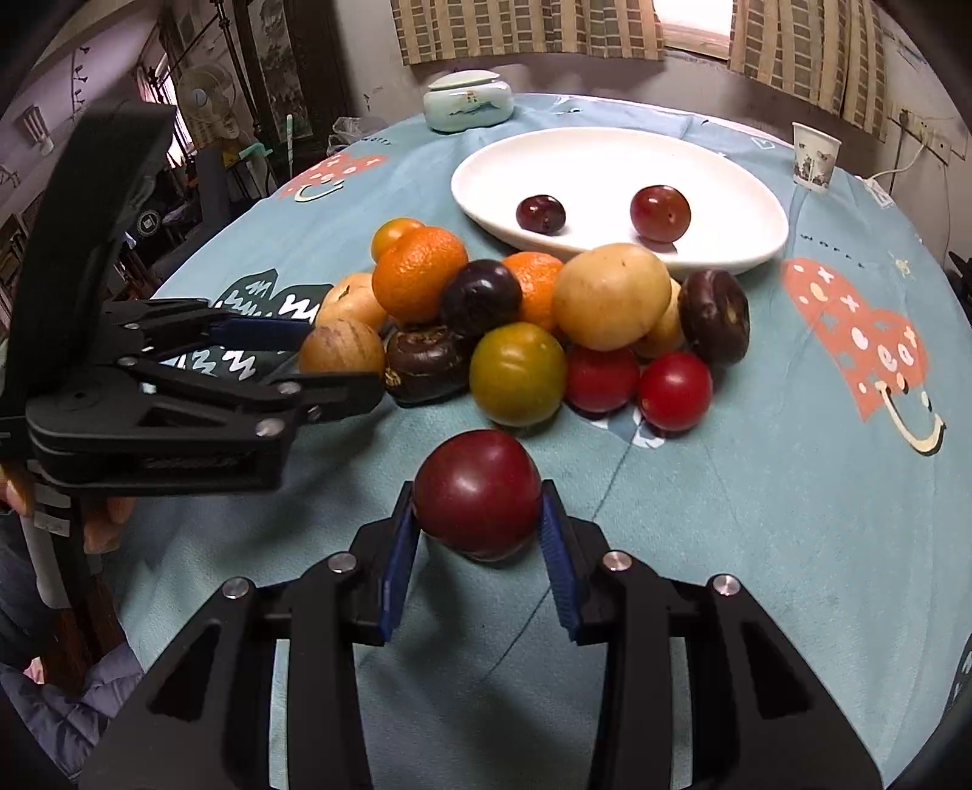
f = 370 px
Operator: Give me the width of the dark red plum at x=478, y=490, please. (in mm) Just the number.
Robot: 38
